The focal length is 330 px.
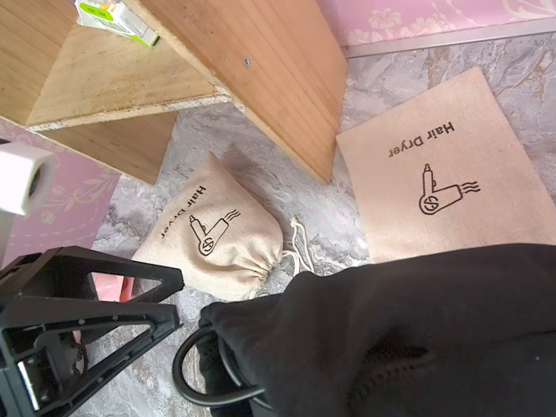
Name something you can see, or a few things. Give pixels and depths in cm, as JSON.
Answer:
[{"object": "filled beige pouch", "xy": [214, 236], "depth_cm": 46.8}]

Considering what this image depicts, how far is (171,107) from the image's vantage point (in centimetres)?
36.3

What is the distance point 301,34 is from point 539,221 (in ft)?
1.111

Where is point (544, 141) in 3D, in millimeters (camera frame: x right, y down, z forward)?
(307, -72, 334)

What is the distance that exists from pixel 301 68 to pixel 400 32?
0.692ft

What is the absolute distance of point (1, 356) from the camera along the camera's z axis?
190 mm

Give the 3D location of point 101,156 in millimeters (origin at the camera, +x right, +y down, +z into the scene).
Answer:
(-293, -85, 615)

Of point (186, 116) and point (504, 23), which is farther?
point (186, 116)

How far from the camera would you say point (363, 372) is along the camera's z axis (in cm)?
11.3

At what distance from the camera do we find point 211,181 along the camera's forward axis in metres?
0.527

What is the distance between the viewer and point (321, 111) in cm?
44.8

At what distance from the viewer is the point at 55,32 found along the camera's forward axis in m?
0.552

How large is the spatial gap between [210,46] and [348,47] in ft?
1.110

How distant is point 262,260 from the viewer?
0.453 m

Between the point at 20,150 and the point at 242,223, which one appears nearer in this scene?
the point at 20,150

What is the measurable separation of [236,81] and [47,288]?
204 millimetres

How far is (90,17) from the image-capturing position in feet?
1.522

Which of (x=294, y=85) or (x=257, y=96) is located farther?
(x=294, y=85)
